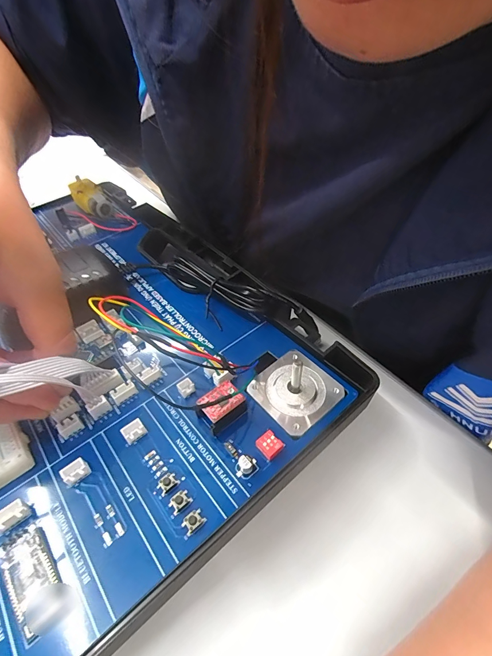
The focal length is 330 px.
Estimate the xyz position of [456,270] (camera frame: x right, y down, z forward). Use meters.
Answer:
(0.089, -0.024, 0.141)

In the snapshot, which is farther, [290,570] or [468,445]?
[468,445]

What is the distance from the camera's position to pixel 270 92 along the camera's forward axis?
0.17m

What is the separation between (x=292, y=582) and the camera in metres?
0.16

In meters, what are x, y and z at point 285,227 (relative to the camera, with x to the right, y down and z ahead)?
(0.026, -0.066, 0.218)

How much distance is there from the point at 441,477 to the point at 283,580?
0.10m

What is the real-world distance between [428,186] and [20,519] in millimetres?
231

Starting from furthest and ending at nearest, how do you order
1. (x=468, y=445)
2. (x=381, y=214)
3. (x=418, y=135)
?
1. (x=468, y=445)
2. (x=381, y=214)
3. (x=418, y=135)

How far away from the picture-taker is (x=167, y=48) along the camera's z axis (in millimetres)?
171

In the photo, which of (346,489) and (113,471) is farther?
(346,489)

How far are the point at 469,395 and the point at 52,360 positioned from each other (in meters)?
0.21

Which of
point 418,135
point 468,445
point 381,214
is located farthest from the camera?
point 468,445

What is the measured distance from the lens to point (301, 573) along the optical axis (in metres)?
0.16

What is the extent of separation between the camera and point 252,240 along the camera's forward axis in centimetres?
24.3

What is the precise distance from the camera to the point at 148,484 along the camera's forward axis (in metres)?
0.16

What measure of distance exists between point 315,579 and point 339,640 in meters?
0.02

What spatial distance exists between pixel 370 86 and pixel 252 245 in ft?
0.40

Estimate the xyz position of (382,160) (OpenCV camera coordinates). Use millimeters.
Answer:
(67, -81, 162)

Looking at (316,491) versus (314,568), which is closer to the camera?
(314,568)

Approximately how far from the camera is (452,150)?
13.7 centimetres

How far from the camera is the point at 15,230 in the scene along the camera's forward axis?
0.456ft

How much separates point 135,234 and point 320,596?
0.960 feet

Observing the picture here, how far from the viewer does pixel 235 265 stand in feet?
0.84
